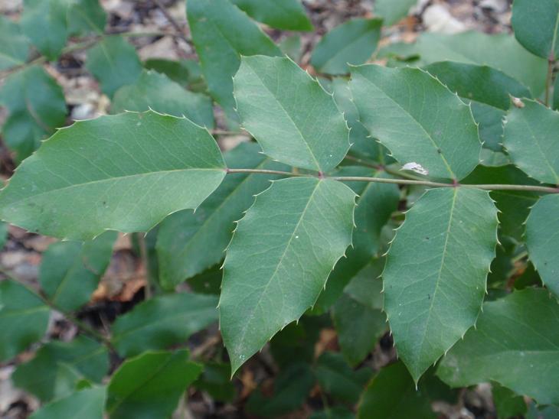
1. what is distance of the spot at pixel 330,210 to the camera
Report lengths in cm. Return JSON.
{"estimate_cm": 25.6}
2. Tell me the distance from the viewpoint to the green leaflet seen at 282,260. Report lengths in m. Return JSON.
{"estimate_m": 0.247}
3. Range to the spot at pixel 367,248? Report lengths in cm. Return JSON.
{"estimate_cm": 29.5}
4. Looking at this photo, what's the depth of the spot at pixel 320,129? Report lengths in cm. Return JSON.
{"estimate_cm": 26.7}
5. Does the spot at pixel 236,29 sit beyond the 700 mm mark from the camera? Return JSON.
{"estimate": false}
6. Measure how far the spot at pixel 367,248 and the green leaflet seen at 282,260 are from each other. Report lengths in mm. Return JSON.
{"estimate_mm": 56}
